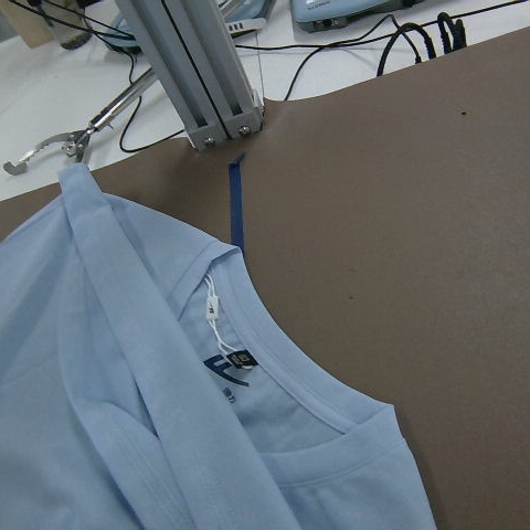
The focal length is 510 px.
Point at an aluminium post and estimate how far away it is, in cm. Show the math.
Pixel: (203, 78)
Opposite edges: (159, 81), (232, 41)
Apparent size = sqrt((232 - 159)**2 + (81 - 41)**2) = 83 px
Real size ~ 6.4 cm
Distance from the camera = focal length * real size / apparent size = 510 * 6.4 / 83 = 39.3 cm
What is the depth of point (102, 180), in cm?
48.5
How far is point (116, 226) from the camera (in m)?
0.429
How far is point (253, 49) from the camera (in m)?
0.742
